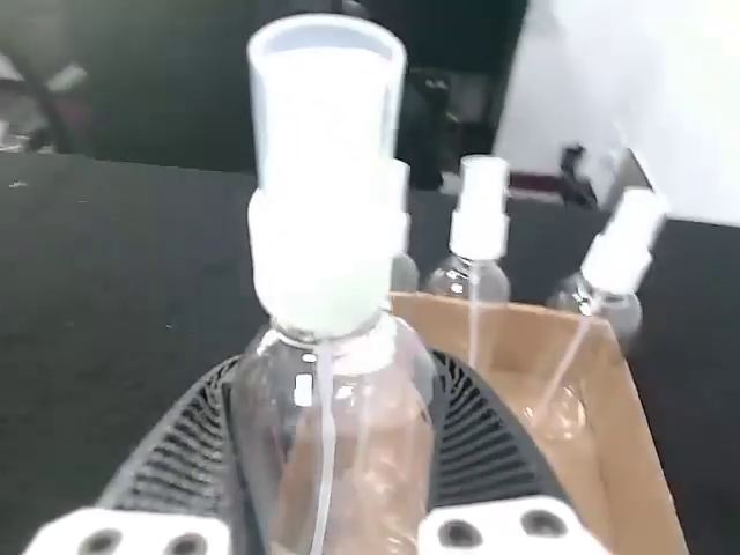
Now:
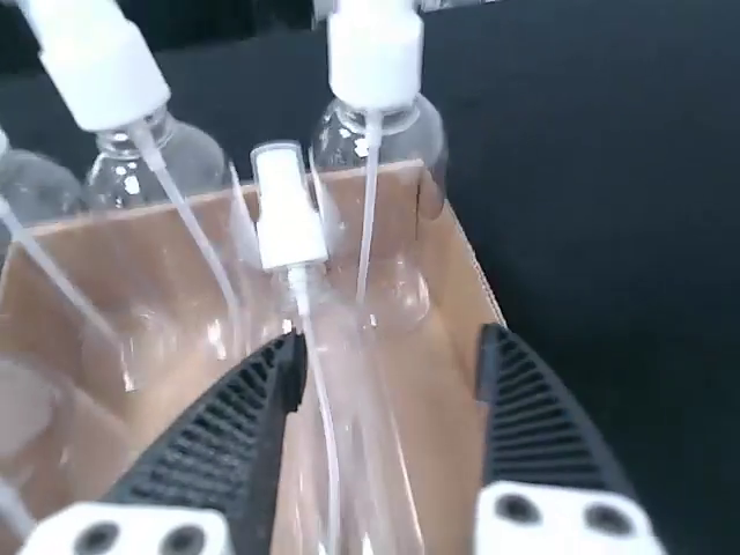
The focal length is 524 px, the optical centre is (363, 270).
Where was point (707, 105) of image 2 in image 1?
out of view
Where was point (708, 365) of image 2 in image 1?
out of view
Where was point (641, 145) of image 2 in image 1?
out of view
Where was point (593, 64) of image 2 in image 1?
out of view
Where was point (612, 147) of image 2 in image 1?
out of view
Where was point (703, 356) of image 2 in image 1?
out of view
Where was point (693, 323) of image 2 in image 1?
out of view
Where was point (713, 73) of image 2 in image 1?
out of view
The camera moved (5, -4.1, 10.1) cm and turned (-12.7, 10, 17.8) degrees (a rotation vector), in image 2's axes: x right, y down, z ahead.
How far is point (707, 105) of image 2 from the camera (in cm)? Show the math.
In image 1: out of view, so can't triangulate
Depth by eye ≈ 26.9 cm
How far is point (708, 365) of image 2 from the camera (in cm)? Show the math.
In image 1: out of view, so can't triangulate
Depth by eye ≈ 19.6 cm
